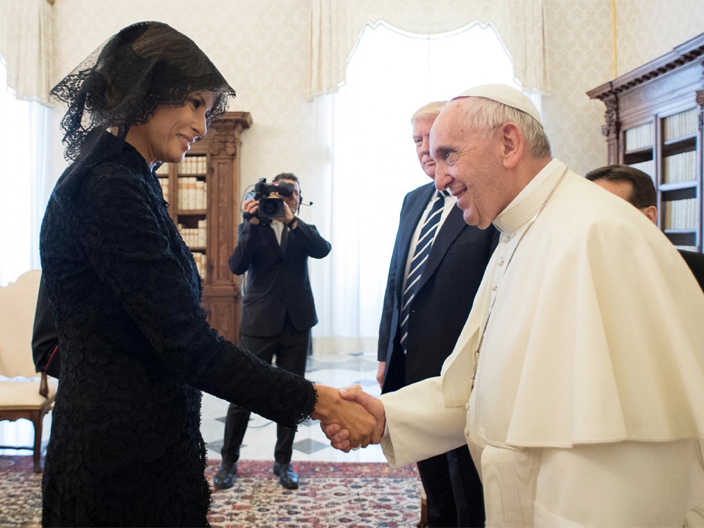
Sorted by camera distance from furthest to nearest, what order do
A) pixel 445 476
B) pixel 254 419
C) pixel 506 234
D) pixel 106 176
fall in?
1. pixel 254 419
2. pixel 445 476
3. pixel 506 234
4. pixel 106 176

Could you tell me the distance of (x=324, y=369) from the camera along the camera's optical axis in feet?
20.0

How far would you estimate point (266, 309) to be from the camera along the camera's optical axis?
312cm

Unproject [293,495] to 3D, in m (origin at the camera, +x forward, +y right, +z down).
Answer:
(2.97, -0.31, 1.21)

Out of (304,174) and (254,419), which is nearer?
(254,419)

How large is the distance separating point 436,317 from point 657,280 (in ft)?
3.55

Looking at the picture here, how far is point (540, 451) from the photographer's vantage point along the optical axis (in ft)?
3.89

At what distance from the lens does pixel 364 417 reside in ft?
5.26

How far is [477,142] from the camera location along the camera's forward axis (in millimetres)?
1412

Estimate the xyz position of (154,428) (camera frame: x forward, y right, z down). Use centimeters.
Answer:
(113, -39, 33)

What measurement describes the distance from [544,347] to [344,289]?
5.89 m

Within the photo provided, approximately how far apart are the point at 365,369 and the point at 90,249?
17.0ft

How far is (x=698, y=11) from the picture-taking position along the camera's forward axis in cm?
538

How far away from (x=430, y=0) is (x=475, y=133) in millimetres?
6228

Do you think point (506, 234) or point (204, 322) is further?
point (506, 234)

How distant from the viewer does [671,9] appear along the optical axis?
579 centimetres

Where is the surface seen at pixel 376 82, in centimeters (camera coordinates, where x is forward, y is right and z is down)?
(701, 30, -224)

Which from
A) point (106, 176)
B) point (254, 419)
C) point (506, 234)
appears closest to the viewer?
point (106, 176)

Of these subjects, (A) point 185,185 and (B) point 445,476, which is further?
(A) point 185,185

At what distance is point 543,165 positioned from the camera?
1428mm

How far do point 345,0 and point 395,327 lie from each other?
5.60m

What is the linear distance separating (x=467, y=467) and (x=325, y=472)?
1466mm

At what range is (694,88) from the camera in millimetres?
4918
